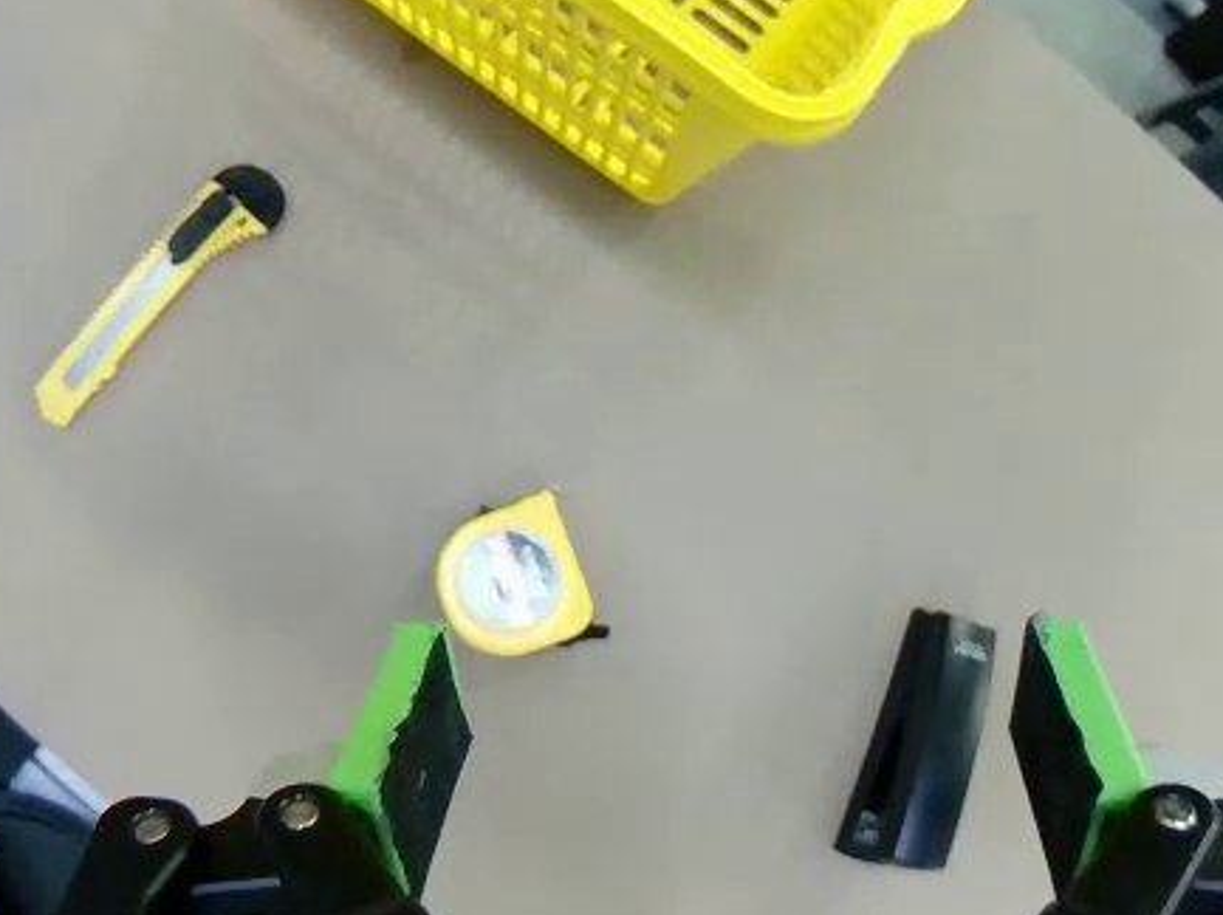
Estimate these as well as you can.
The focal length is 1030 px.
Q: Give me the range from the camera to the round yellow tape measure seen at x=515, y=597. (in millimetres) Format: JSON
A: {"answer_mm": 392}
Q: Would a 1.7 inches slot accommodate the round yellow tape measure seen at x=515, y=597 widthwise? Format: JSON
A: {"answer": false}
